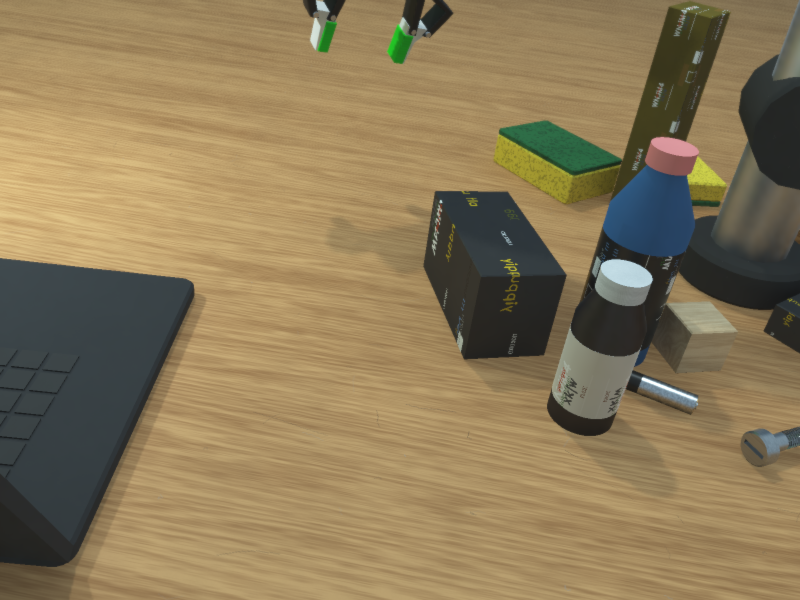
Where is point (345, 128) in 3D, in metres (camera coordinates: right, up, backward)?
(-0.062, 0.196, -0.860)

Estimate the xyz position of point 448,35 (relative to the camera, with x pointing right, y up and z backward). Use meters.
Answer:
(0.080, 0.434, -1.238)

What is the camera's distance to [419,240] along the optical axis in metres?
0.667

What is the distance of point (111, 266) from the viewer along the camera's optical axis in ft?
1.900

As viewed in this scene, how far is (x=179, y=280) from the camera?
0.553 metres

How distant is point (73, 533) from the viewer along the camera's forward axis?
367mm

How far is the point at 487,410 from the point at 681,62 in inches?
15.10

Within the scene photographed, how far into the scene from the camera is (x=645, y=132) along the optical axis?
28.05 inches

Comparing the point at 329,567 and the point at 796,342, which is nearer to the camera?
the point at 329,567

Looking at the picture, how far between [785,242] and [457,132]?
15.56 inches

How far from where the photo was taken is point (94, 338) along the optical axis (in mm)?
488

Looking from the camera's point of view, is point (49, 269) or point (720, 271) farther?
point (720, 271)

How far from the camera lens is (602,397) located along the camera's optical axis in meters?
0.465

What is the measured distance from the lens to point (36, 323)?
0.494m

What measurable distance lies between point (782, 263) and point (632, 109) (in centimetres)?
46.1

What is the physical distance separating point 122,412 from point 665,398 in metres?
0.348

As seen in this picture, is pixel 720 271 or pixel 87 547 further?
pixel 720 271
